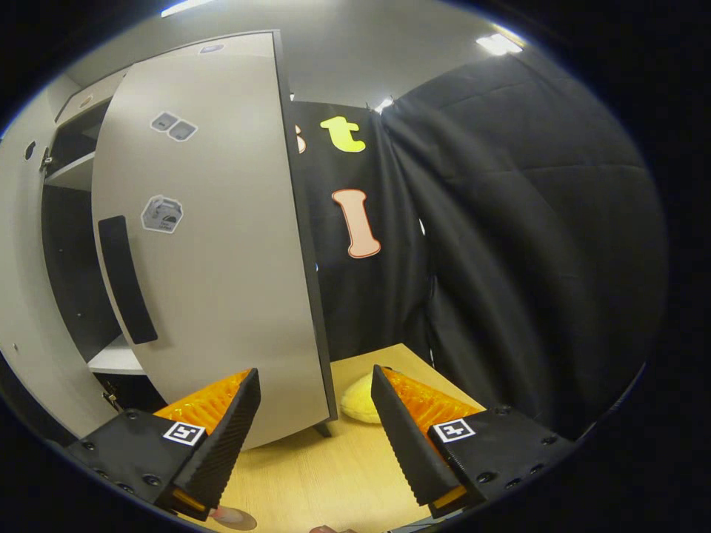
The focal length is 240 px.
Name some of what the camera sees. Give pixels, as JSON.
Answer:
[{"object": "bench", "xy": [321, 482]}, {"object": "cabinet shelf", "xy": [116, 360]}]

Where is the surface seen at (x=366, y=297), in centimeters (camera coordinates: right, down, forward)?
(4.5, 14.2, 93.6)

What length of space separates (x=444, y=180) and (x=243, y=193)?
0.887 metres

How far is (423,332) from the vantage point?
1045 mm

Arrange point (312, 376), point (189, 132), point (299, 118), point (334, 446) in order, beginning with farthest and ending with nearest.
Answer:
point (299, 118), point (334, 446), point (312, 376), point (189, 132)

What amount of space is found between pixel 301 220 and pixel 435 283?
2.906ft

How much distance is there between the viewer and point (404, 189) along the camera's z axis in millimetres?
1068

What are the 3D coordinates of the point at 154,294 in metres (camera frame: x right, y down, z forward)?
(-0.207, 0.033, 0.178)

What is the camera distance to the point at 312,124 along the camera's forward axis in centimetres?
92.5

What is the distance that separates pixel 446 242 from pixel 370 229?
1.067 ft

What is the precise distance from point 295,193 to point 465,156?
80.2cm

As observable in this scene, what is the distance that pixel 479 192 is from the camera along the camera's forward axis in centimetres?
75.6

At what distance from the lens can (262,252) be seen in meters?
0.262

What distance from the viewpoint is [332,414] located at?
1.261 ft

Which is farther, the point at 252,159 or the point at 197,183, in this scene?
the point at 252,159

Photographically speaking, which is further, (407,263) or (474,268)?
(407,263)

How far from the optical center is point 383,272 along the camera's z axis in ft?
3.260

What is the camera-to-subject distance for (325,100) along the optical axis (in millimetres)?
1015
